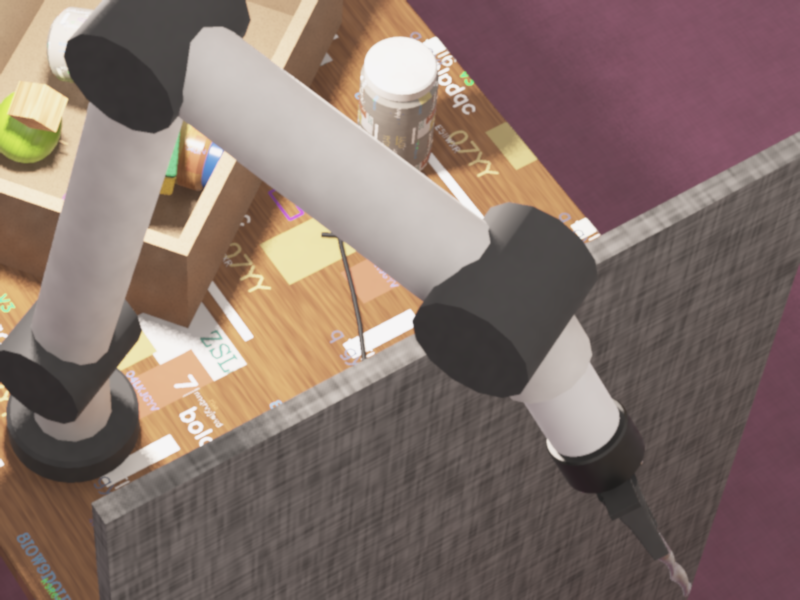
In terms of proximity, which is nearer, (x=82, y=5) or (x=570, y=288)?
(x=570, y=288)

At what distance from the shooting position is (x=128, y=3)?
1747 millimetres

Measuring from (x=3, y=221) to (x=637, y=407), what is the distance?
1.996ft

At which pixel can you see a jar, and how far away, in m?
(400,98), 2.401 m

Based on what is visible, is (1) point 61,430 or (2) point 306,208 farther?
(1) point 61,430

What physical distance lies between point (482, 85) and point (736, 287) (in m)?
1.243

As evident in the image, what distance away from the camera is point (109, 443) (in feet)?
7.503

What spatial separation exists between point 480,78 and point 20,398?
50.28 inches

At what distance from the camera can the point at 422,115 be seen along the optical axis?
243.0cm

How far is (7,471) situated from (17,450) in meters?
0.024

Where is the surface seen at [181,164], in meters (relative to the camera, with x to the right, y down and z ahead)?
(-0.207, -0.128, 2.436)

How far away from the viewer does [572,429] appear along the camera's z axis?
5.914ft

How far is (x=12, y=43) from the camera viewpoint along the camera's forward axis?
2.551 m

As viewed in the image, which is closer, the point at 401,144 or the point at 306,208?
the point at 306,208

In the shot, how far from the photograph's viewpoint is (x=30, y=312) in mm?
2204

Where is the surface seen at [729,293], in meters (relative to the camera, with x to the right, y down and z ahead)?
(0.277, -0.005, 2.162)

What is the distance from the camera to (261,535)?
198.4 centimetres

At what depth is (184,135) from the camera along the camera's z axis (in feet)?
7.987
